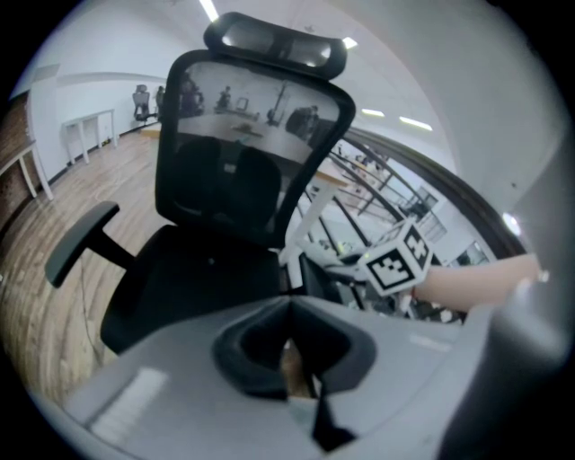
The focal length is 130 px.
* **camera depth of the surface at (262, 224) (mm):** 422
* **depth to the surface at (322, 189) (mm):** 558
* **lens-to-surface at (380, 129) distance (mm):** 3850
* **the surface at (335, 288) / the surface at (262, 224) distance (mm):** 280
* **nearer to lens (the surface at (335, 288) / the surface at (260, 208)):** surface at (335, 288)
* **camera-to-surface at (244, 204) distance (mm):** 378
